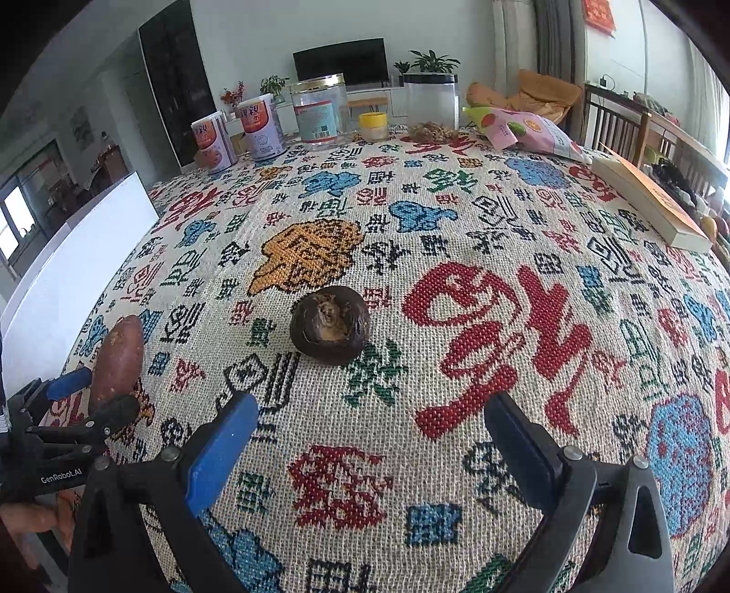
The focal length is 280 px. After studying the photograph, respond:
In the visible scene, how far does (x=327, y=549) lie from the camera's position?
0.089 m

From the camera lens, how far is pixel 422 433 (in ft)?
0.396

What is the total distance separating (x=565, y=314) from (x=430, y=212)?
143mm

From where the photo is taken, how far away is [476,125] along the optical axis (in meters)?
0.359

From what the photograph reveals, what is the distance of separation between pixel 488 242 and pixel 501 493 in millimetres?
167

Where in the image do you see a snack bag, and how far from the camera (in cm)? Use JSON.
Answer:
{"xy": [519, 130], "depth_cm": 30.0}

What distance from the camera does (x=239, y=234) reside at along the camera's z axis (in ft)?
0.823

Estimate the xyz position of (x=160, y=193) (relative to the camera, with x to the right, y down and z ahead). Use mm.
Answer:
(-474, -274, 463)

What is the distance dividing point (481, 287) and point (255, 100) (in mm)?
446

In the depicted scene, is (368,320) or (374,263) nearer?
(368,320)

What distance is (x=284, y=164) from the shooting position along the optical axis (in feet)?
1.248

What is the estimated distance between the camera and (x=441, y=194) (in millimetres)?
256

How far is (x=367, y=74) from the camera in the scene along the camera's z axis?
1910mm

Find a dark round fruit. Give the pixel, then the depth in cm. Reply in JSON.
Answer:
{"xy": [330, 324], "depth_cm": 13.9}

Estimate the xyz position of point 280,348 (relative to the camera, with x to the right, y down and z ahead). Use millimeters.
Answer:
(-53, 20, 161)

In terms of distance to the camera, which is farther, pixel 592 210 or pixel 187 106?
pixel 187 106

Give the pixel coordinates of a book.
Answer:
(647, 200)

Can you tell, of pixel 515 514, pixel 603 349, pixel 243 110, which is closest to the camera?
pixel 515 514

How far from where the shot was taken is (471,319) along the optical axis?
0.157 metres

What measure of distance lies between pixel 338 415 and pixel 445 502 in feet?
0.217
